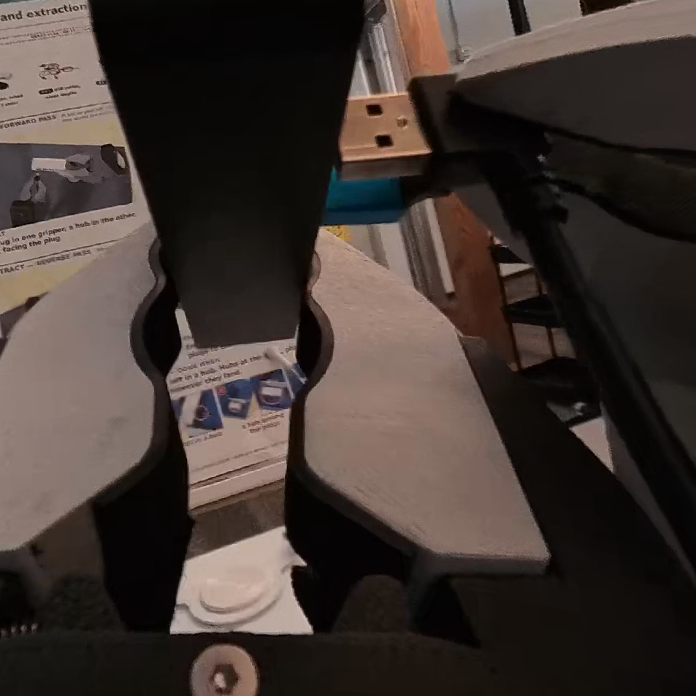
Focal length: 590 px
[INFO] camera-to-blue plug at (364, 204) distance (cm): 9.6
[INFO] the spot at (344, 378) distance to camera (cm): 8.8
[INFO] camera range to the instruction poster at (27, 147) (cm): 42.8
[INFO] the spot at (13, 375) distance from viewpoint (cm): 8.0
